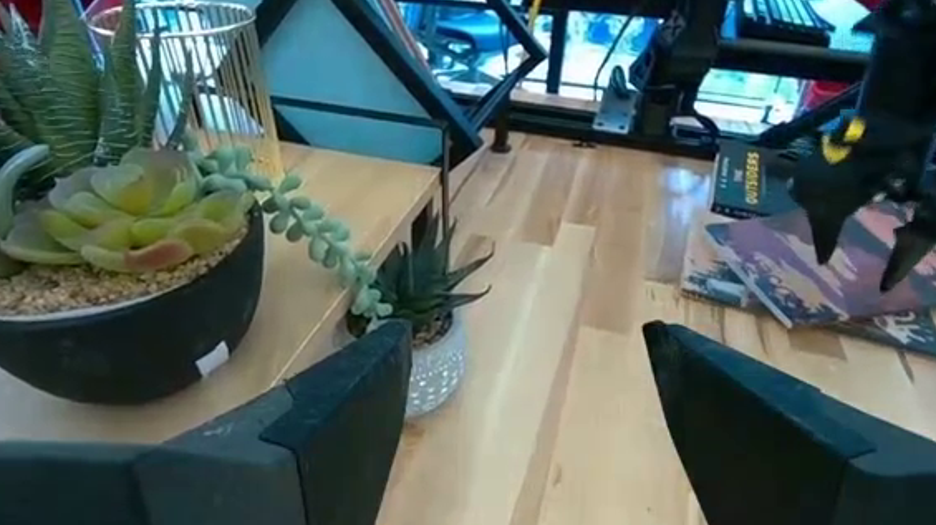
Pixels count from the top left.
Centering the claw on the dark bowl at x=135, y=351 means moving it 12.4 cm to the left and 3.3 cm down.
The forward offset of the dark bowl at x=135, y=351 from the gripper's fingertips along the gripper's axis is 5.3 cm.
